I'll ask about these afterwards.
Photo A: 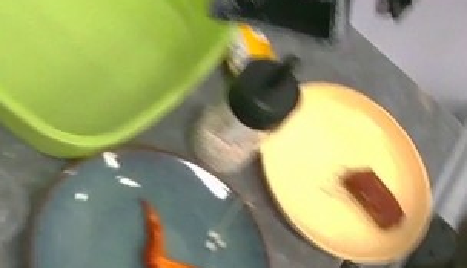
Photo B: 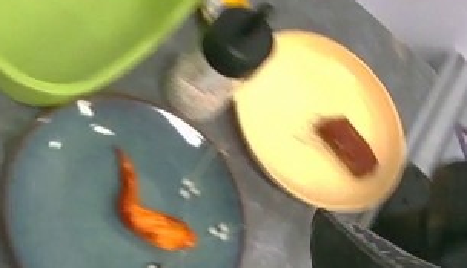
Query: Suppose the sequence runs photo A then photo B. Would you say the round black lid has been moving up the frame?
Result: Yes.
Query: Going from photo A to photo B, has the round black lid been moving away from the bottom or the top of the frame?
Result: The bottom.
